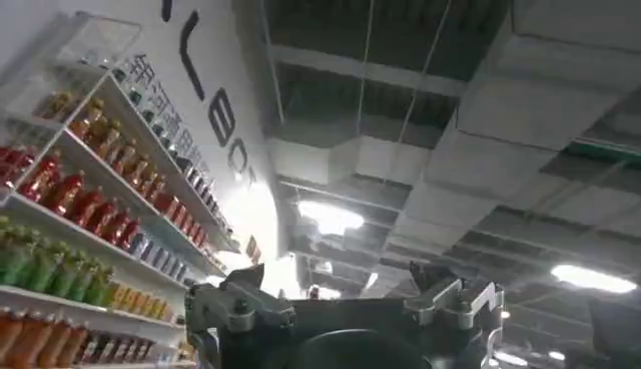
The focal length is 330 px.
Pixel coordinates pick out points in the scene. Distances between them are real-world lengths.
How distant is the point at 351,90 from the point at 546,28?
2.82 metres

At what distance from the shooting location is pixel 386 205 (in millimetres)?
5785

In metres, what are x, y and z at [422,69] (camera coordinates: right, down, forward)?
(1.073, -1.330, 3.631)

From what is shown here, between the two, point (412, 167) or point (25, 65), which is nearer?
point (25, 65)

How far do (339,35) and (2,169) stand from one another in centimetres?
347.3

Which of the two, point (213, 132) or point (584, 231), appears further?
point (584, 231)

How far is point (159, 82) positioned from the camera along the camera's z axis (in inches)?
94.20

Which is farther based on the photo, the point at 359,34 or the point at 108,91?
the point at 359,34

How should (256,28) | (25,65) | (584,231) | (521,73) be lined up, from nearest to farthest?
(25,65) < (521,73) < (256,28) < (584,231)

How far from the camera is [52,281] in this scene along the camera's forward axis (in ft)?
5.01

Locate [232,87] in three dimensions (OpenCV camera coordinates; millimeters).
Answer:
(-984, -1107, 3553)

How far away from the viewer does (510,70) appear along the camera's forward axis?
2.63m

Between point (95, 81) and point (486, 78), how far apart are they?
277.1 centimetres

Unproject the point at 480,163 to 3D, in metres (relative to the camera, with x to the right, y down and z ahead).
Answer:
(1.778, -0.309, 3.772)

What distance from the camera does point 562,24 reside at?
2205mm

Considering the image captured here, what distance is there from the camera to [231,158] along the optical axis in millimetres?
4003

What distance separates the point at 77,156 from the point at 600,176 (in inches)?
215.74

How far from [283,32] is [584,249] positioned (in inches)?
226.26

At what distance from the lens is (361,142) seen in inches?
193.87

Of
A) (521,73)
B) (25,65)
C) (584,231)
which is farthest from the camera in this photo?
(584,231)

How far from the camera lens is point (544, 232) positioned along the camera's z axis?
557.7 centimetres

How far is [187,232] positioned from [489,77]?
2.81 m

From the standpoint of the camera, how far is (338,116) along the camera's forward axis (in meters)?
5.00
